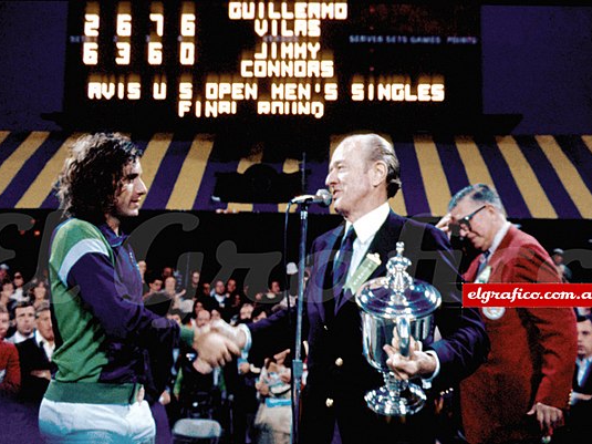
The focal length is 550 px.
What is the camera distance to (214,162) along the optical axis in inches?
248

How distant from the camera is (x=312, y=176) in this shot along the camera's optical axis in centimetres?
612

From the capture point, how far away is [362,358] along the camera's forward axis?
235 centimetres

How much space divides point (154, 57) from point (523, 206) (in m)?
4.28

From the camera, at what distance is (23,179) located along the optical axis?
6052mm

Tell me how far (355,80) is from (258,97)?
1.10 meters

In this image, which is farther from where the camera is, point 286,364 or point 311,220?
point 311,220

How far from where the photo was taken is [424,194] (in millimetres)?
5981

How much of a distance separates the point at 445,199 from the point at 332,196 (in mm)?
3605

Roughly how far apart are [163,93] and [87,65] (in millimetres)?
894

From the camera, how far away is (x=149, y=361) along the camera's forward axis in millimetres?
2357

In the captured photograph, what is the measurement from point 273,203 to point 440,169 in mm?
1929

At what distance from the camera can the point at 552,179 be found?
6.10 m

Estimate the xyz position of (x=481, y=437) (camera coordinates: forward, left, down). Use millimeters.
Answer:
(4013, -1350, 1568)

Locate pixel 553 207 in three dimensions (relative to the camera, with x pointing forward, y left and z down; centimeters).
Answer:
(579, -269, -15)

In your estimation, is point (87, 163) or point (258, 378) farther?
point (258, 378)

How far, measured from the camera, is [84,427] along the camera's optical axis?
2077 mm

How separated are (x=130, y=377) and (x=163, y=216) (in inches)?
317

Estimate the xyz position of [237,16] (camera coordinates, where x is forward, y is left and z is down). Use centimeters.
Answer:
(612, 66, -230)

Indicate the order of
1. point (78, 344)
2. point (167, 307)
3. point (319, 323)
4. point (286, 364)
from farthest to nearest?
point (167, 307) > point (286, 364) > point (319, 323) > point (78, 344)

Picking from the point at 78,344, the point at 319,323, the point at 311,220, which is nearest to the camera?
the point at 78,344

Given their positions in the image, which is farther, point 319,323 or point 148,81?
point 148,81

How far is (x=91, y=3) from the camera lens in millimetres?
6129
